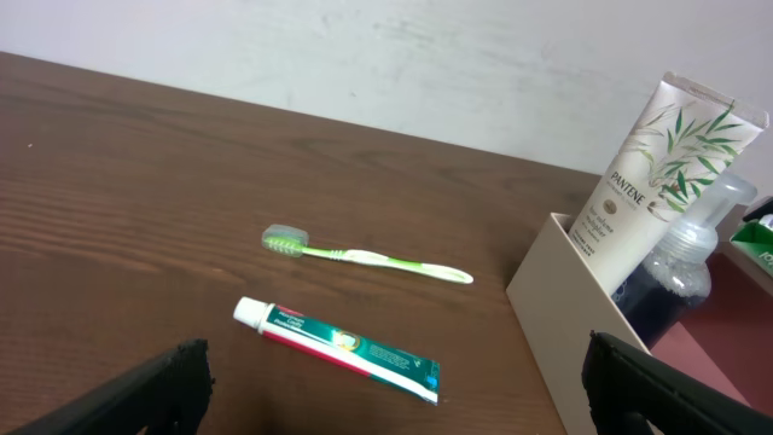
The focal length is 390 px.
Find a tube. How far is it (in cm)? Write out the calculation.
Position in the image: (696, 127)
Edge pixels: (623, 144), (689, 205)
Span in the image = sqrt((689 - 623)^2 + (205 - 144)^2) = 90 px
Physical span ≈ 5.4 cm
Depth = focal length * physical span / span in the image = 390 * 5.4 / 90 = 23.4 cm
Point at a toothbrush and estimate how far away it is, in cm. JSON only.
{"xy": [285, 239], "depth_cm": 33.3}
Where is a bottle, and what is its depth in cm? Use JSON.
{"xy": [667, 288], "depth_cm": 25.5}
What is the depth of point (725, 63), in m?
0.563
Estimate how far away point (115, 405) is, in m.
0.066
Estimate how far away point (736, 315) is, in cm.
33.6
